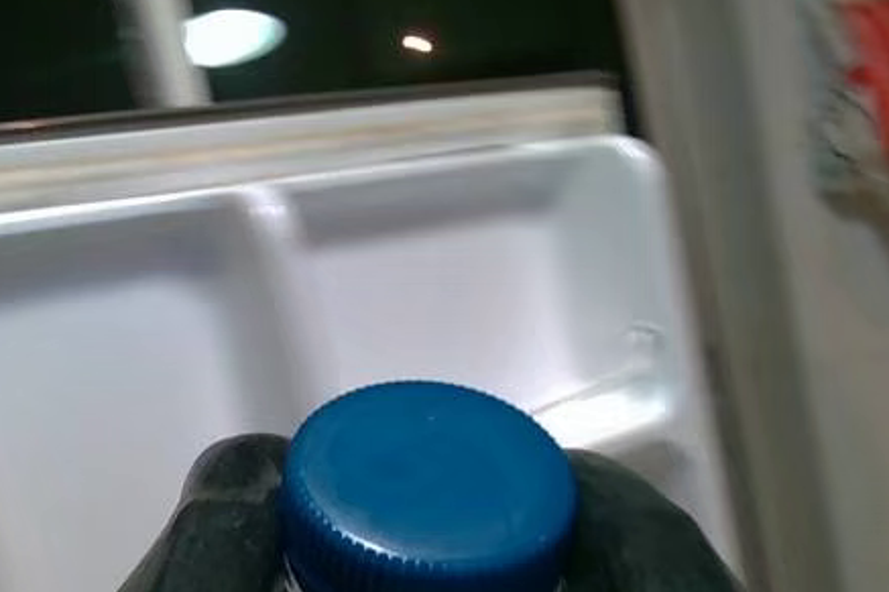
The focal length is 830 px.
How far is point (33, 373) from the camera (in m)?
0.283
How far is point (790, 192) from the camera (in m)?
0.915
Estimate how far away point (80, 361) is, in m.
0.286
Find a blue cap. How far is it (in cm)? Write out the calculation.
Pixel: (428, 497)
Edges: (283, 521), (572, 521)
Apparent span = 572 - 283 = 289 px
True span ≈ 2.6 cm
Distance from the camera = focal length * true span / apparent span = 830 * 2.6 / 289 = 7.5 cm
